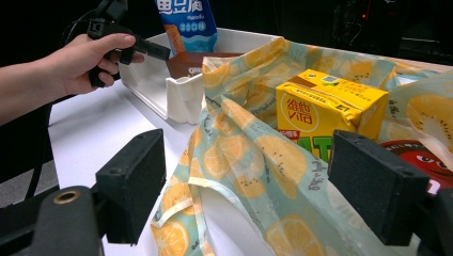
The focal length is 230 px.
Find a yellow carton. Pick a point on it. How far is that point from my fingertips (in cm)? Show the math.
Where the fingertips would meet: pixel (244, 141), depth ≈ 11.2 cm
Yellow carton: pixel (328, 109), depth ≈ 14.7 cm
Ahead = object depth - fingertip depth = 14.7 - 11.2 = 3.5 cm
Right of the fingertips ≈ 5.7 cm
Down from the fingertips ≈ -1.8 cm
Straight-line distance = √(ahead² + right² + down²) = √(3.5² + 5.7² + (-1.8)²) = 6.9 cm
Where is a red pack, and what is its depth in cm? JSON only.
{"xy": [419, 160], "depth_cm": 13.5}
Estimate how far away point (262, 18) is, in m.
1.576
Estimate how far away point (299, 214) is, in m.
0.137
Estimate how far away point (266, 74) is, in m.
0.245
